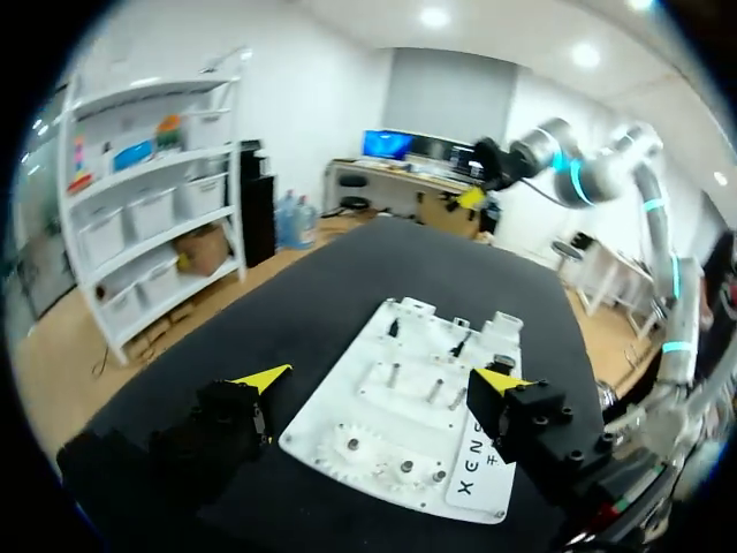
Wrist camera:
pixel (440, 250) camera range: 680 mm.
the board seen at (402, 346) camera range: 340 mm.
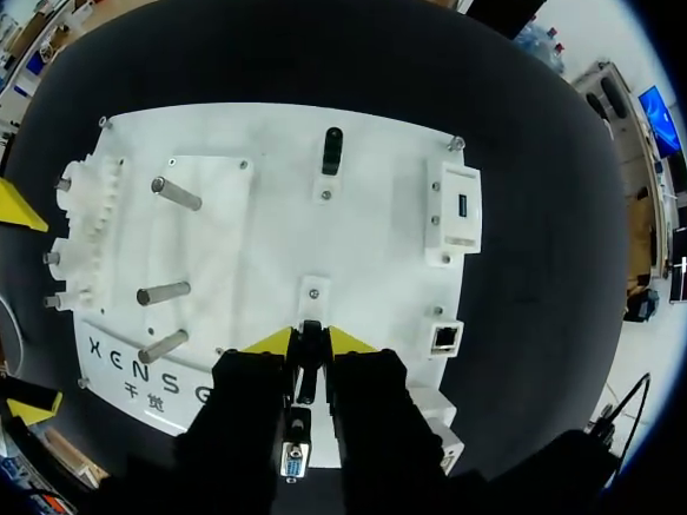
the Ethernet socket seen at (447, 337) camera range: 131 mm.
the black plug seen at (309, 334) camera range: 108 mm.
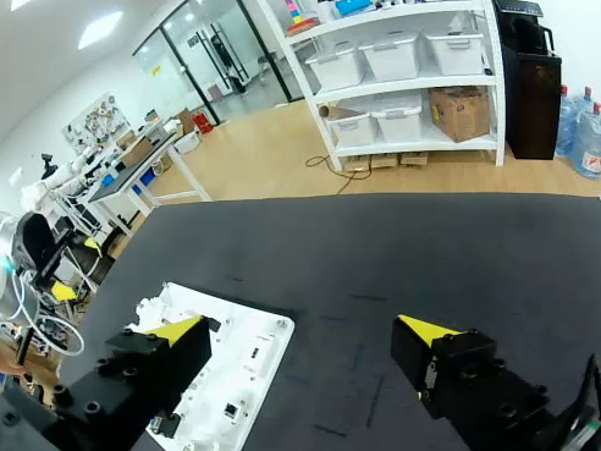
the board seen at (235, 353) camera range: 299 mm.
pixel (148, 105) camera range: 3343 mm.
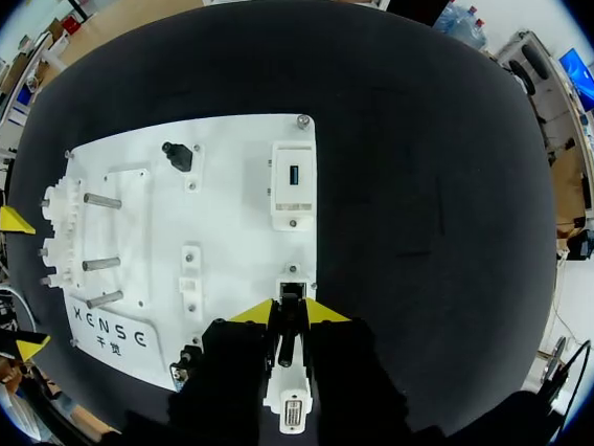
the small dark Ethernet socket seen at (292, 287) camera range: 139 mm.
the USB block seen at (292, 186) camera range: 139 mm.
